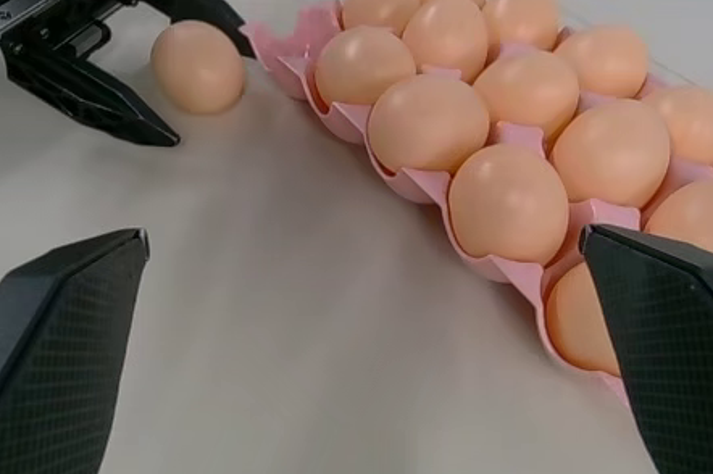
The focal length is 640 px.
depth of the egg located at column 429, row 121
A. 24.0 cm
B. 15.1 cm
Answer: A
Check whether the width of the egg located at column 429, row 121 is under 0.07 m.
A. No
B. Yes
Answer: B
